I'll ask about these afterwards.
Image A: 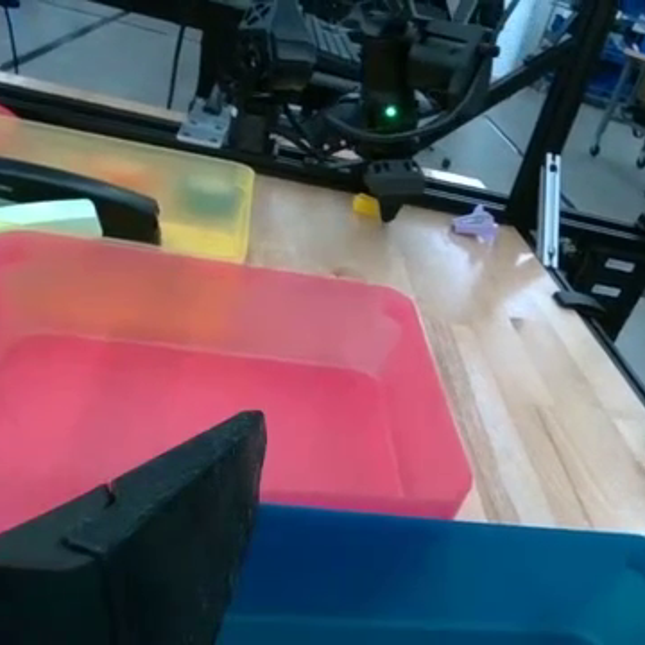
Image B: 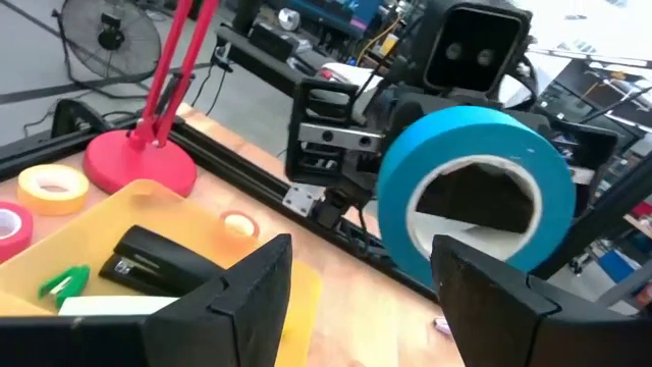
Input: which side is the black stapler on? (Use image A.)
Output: Left.
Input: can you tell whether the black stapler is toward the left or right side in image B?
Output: Left.
